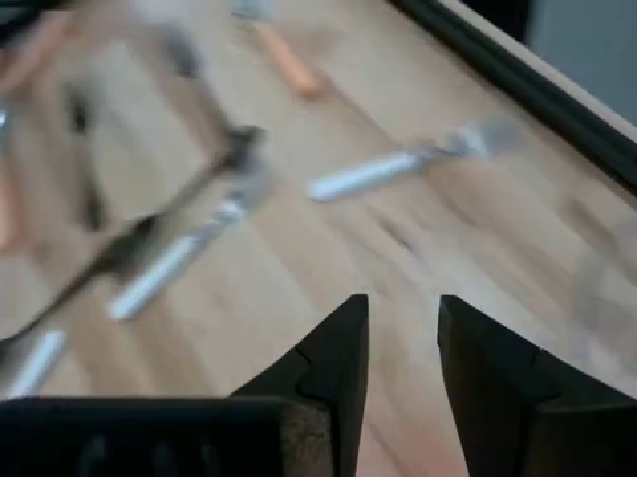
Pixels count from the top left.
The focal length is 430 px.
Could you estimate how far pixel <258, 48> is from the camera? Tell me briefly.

436mm from the camera.

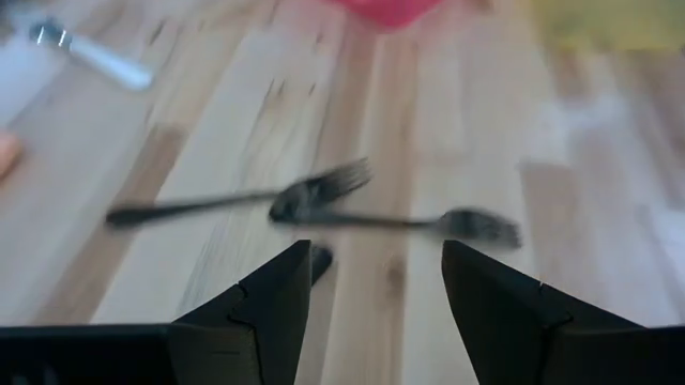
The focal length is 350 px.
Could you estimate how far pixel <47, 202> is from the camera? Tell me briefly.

220mm from the camera.

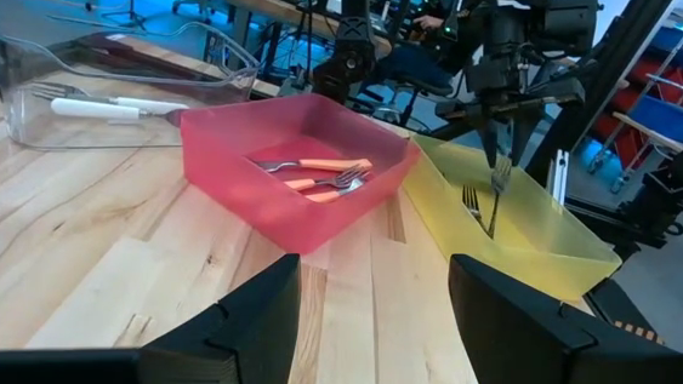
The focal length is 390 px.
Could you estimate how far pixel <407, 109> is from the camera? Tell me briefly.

3088mm from the camera.

